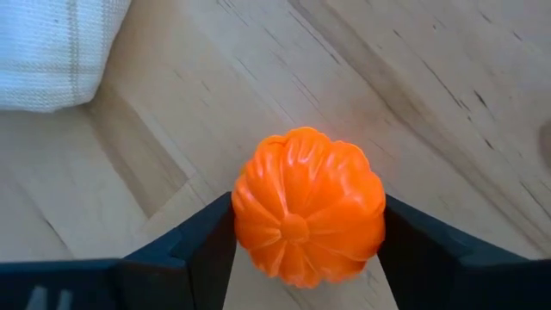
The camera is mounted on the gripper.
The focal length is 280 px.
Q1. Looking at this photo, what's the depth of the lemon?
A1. I can't answer that: there isn't a lemon in the photo.

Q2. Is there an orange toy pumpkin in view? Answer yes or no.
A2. Yes

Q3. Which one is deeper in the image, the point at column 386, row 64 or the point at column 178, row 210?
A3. The point at column 178, row 210

